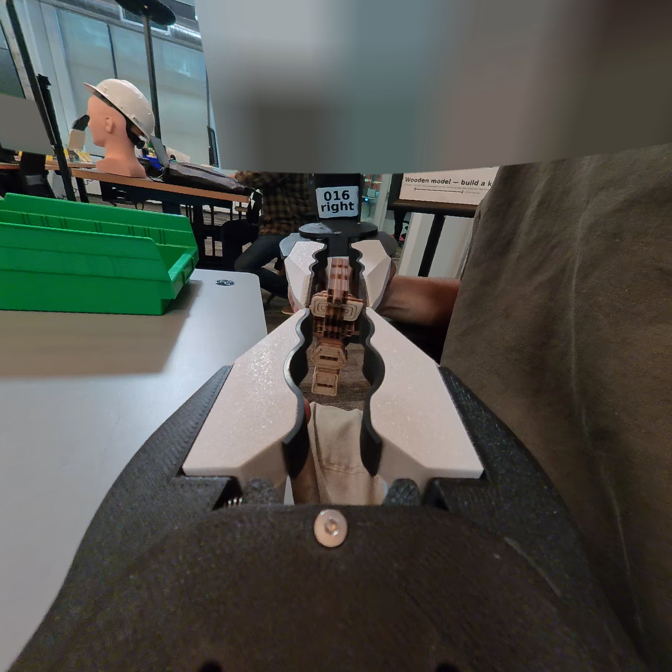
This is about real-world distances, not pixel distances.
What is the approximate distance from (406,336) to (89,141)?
7169 millimetres

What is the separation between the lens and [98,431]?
0.681 feet

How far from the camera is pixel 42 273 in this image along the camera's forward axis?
315mm

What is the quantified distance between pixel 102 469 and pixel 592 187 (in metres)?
0.349

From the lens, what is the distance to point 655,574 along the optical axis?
11.2 centimetres

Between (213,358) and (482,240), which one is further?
(213,358)

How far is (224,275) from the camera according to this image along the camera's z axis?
564 mm

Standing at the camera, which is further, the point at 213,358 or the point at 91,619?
the point at 213,358

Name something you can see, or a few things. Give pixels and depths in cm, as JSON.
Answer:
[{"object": "grey table", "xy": [109, 381], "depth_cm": 25.3}, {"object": "green bin", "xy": [91, 261], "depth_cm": 32.0}, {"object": "small layered wooden model", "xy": [333, 327], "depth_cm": 13.8}]

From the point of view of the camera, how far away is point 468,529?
0.050 m

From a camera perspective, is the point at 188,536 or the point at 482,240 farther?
the point at 482,240

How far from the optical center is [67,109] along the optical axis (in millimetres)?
4768

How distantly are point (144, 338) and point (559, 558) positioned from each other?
14.87 inches

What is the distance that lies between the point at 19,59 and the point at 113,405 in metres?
1.390

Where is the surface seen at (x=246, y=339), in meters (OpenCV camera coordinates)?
(-0.114, 0.004, 0.359)

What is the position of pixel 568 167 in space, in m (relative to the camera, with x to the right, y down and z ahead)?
(0.153, -0.111, 0.185)

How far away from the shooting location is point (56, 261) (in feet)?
1.023

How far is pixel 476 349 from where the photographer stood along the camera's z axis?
24.2cm
